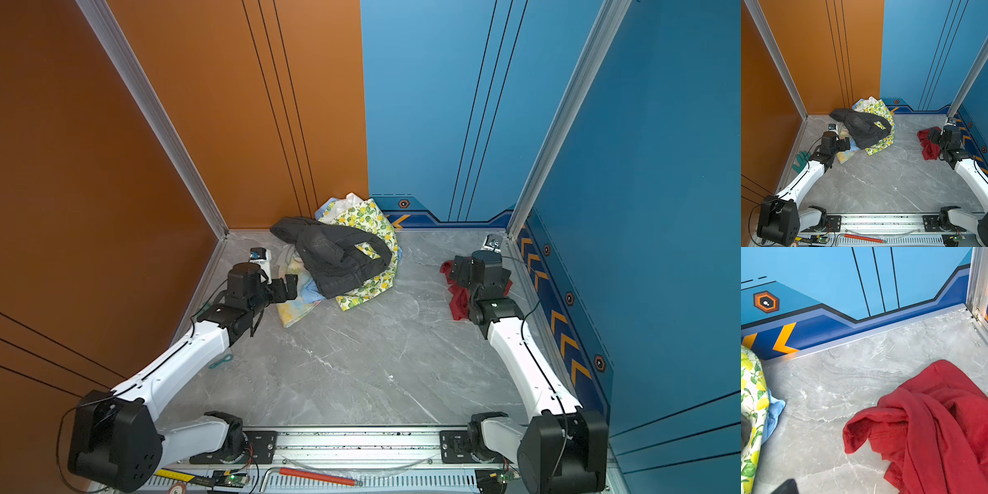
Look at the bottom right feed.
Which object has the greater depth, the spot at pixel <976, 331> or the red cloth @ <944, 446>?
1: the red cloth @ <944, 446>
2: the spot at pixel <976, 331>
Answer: 2
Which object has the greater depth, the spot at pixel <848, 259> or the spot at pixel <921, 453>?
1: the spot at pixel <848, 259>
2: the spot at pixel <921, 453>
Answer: 1
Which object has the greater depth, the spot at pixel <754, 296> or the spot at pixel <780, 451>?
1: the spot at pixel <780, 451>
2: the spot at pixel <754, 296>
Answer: 2
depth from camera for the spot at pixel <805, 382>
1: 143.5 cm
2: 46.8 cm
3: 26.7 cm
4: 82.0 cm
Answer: 2
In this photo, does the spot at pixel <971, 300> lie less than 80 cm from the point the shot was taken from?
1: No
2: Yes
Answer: 2
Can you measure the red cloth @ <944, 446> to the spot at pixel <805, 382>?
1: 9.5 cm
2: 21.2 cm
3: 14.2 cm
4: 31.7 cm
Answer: 4
